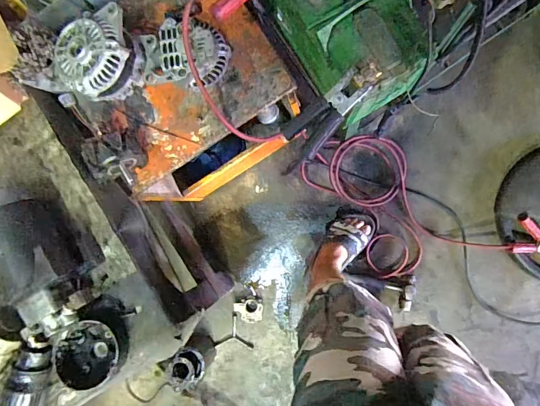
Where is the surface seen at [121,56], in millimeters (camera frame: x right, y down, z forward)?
(-262, -260, 685)

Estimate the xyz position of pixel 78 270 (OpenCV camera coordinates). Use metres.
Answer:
(-0.340, 0.119, 0.713)

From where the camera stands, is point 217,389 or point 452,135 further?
point 217,389

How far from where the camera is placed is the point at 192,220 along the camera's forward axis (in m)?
1.303

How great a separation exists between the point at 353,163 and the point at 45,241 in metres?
0.850

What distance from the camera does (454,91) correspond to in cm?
113.4

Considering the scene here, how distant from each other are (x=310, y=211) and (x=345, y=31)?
683 millimetres

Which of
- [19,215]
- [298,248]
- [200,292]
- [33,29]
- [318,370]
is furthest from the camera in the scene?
[298,248]

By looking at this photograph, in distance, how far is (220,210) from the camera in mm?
1268

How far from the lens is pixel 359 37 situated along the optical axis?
620mm

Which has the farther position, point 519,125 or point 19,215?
point 519,125

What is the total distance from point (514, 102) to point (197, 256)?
106.4cm

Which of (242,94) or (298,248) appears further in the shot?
(298,248)

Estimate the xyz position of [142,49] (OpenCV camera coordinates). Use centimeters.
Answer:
(-24.2, -29.5, 73.8)

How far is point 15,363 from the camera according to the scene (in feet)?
2.359

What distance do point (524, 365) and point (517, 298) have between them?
0.195 metres

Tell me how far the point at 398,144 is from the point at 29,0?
38.89 inches

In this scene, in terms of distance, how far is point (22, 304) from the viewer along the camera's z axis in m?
0.650

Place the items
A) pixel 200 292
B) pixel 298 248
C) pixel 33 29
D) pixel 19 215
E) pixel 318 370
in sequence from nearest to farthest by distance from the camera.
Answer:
pixel 318 370 < pixel 19 215 < pixel 33 29 < pixel 200 292 < pixel 298 248

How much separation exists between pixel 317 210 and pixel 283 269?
222 mm

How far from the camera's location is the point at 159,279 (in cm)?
76.0

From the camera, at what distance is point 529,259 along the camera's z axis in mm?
1105

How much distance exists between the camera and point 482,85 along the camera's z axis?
44.44 inches
